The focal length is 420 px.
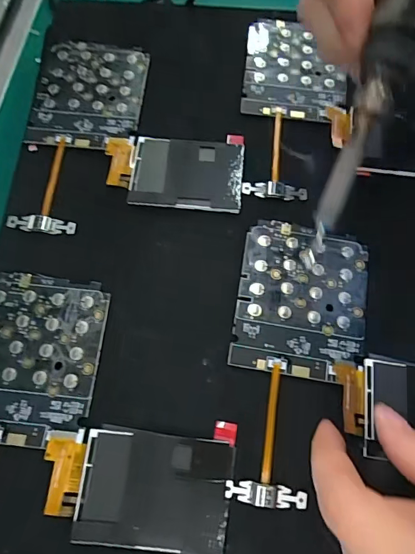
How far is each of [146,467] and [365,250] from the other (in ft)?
0.483

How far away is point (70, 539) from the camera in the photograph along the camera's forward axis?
0.556 ft

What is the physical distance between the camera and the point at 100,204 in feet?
0.751

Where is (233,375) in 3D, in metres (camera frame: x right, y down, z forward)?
(0.012, 0.045, 0.196)

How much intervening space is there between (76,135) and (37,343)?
0.121 meters

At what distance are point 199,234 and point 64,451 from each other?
12.1 cm

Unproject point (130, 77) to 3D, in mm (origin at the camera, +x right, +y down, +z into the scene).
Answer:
(-47, -121, 259)

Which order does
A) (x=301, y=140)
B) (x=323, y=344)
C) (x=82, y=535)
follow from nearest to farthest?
(x=82, y=535), (x=323, y=344), (x=301, y=140)

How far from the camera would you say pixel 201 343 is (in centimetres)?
20.3

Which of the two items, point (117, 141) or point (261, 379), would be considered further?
point (117, 141)

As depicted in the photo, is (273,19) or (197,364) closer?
(197,364)

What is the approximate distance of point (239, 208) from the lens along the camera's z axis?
0.227 m

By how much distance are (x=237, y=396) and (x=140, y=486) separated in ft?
0.182

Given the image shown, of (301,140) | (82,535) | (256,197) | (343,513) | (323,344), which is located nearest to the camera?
(343,513)

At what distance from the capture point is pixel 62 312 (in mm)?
204

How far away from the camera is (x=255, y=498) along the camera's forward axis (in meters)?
0.174

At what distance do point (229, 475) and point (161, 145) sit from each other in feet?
0.570

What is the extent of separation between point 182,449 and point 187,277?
0.267ft

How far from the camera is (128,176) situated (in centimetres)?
23.4

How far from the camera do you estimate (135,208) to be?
0.749ft

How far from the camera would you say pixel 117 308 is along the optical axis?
8.14 inches

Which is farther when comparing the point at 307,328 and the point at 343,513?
the point at 307,328

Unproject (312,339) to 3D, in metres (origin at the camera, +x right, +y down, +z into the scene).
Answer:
(0.049, 0.030, 0.201)
